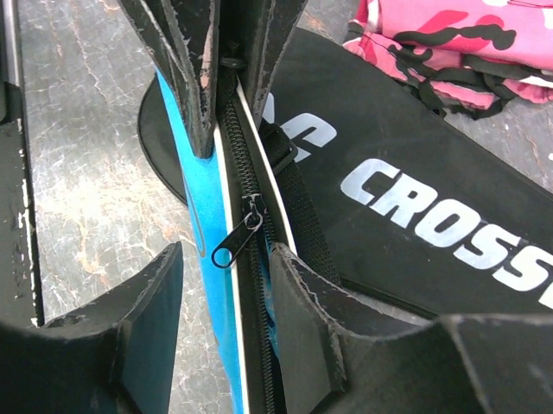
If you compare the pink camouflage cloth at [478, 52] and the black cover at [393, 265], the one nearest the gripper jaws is the black cover.
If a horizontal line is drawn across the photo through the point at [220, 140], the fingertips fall below it.
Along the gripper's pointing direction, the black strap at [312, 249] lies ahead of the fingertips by 1.3 centimetres.
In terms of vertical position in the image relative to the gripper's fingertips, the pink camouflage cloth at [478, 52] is further up.
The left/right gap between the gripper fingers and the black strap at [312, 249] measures 4.0 centimetres to the right.
